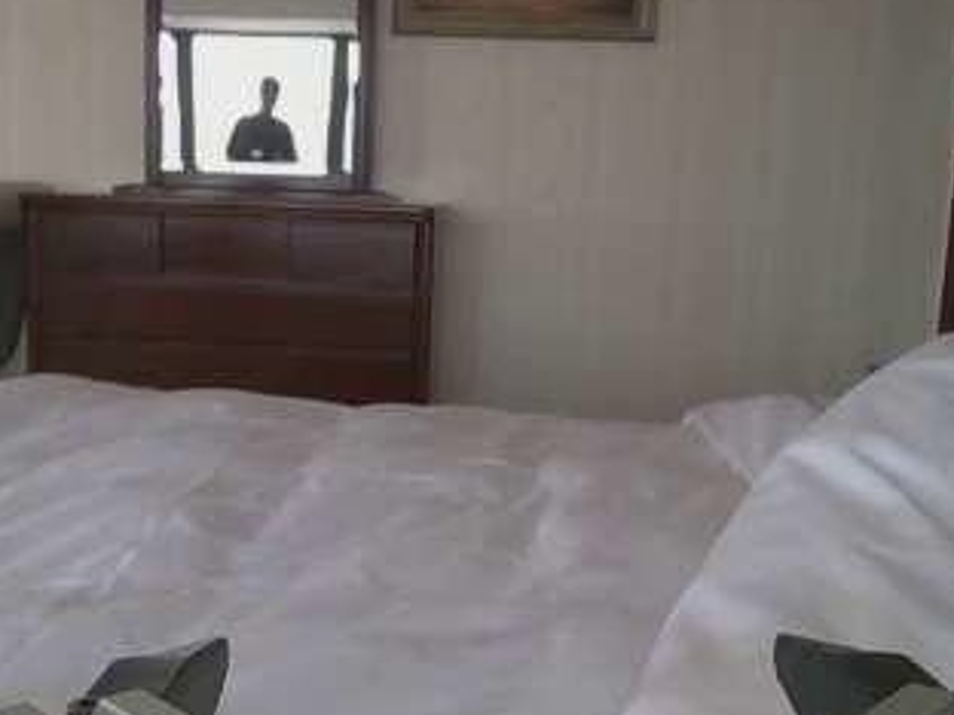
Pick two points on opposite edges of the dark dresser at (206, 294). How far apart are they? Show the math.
Actual size ≈ 113.0 cm
Edge pixels: (28, 288), (429, 303)
Size in the image = sqrt((429 - 28)^2 + (303 - 288)^2) = 401 px
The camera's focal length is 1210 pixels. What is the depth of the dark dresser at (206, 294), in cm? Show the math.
Distance from the camera = focal length * actual size / size in the image = 1210 * 113.0 / 401 = 341.0 cm
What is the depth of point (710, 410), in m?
1.82
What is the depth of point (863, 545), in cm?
51.6
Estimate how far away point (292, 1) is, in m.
3.65
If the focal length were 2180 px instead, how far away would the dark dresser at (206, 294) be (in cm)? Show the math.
Distance from the camera = focal length * actual size / size in the image = 2180 * 113.0 / 401 = 614.3 cm
